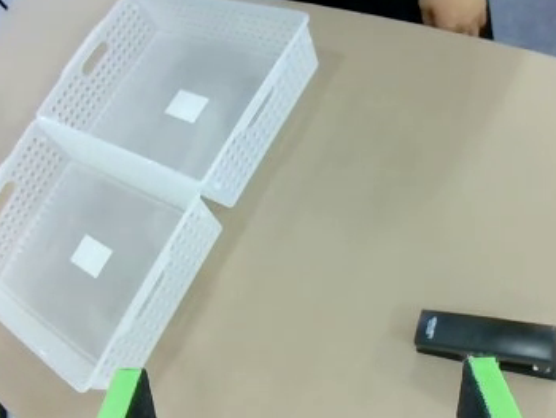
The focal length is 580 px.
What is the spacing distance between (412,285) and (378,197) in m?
0.09

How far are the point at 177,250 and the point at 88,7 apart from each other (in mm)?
541

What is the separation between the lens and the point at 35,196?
68.7cm

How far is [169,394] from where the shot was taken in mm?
527

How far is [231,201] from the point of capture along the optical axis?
58.3cm

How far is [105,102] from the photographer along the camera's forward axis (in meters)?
0.73

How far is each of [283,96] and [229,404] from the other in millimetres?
310

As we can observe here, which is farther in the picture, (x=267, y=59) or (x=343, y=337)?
(x=267, y=59)

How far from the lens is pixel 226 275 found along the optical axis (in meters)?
0.56

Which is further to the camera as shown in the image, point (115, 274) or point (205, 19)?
point (205, 19)

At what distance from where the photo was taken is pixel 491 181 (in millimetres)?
499

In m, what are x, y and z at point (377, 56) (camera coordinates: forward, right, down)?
(0.606, 0.107, -0.166)

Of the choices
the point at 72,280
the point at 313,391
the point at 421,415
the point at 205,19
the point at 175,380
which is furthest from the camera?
the point at 205,19

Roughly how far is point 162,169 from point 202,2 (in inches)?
9.01

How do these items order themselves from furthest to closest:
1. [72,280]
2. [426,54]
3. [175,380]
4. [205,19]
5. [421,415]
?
[205,19]
[72,280]
[426,54]
[175,380]
[421,415]

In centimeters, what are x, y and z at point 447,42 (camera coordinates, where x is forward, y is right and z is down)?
(58.0, 17.9, -17.8)

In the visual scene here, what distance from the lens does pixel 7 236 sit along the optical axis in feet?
2.19

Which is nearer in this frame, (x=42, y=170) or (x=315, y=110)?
(x=315, y=110)

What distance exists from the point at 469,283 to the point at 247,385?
0.708 feet

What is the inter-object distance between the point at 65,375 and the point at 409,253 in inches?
12.90

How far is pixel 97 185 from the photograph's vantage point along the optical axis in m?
0.67

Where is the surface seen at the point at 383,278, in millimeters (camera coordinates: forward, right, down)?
(500, 93, 61)

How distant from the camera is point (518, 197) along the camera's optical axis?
483 mm
